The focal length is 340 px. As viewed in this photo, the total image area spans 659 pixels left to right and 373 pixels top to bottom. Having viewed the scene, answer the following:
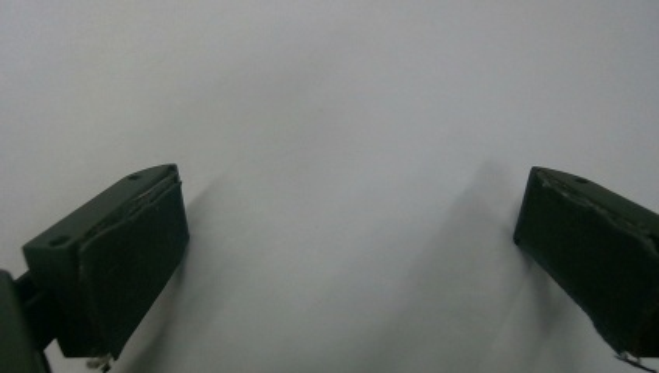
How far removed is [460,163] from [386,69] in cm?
5.2

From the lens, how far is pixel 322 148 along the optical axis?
0.14 metres

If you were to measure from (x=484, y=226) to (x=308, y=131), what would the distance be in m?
0.08

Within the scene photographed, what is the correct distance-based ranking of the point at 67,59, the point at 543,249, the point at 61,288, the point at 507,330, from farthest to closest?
the point at 67,59 > the point at 507,330 > the point at 543,249 > the point at 61,288

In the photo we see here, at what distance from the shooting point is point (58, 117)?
0.461 ft

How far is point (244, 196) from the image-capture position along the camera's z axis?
0.426 ft

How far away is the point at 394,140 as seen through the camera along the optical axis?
0.449ft

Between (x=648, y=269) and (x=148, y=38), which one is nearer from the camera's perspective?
(x=648, y=269)

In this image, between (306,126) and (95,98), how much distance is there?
0.303 feet

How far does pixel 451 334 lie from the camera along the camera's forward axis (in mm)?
115

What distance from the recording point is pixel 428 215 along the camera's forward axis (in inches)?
5.02

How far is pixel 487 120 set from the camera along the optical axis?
14.0 cm

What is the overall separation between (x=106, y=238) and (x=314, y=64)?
112 mm

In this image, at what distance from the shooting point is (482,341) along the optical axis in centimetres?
11.5

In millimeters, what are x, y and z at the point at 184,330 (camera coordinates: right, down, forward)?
(-49, 50, 115)

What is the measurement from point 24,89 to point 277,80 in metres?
0.11

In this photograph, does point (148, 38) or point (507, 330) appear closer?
point (507, 330)

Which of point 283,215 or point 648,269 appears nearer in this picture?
point 648,269

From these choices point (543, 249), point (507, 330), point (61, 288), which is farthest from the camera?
point (507, 330)

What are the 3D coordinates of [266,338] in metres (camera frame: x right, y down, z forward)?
(-0.021, 0.052, 0.115)

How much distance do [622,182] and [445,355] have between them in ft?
0.32

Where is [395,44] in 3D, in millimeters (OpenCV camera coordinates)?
(31, -64, 152)

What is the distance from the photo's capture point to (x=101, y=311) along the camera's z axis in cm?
6.3
